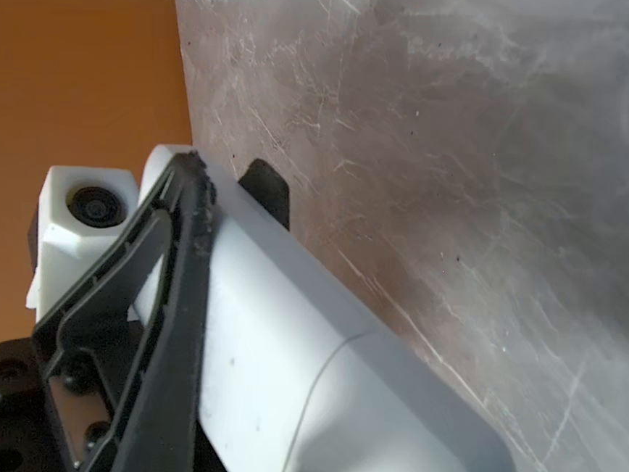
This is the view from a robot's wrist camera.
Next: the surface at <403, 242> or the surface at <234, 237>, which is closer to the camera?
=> The surface at <234, 237>
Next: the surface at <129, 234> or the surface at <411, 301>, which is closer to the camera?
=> The surface at <129, 234>
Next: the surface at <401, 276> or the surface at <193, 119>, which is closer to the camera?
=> The surface at <401, 276>
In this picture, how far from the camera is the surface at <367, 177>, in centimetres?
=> 23.0 centimetres
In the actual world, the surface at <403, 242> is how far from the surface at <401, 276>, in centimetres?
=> 1.5 centimetres
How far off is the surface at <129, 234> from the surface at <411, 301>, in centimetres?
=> 11.5 centimetres
